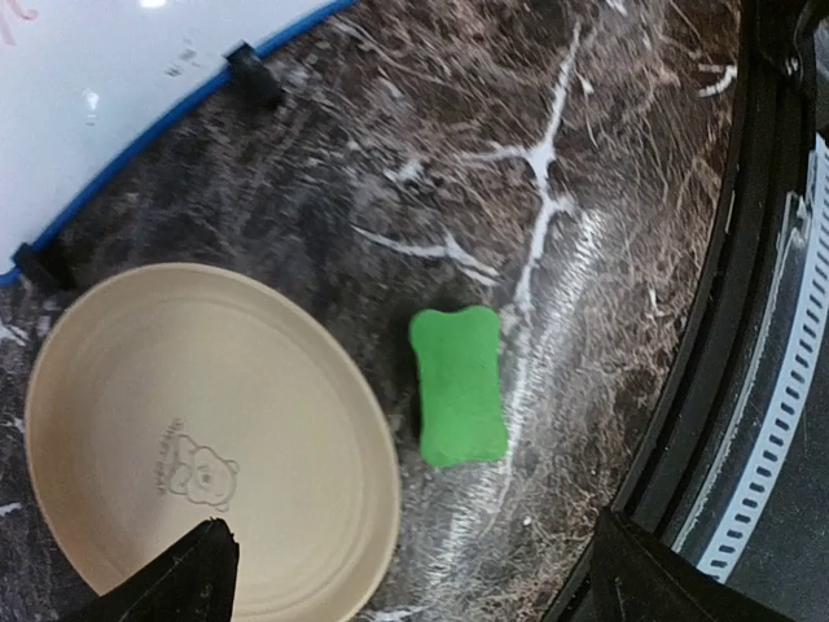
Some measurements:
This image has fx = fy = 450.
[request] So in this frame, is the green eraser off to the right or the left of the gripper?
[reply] right
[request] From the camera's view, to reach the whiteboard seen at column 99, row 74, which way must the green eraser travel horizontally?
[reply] left
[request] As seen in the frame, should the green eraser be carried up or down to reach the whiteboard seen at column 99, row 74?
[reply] up
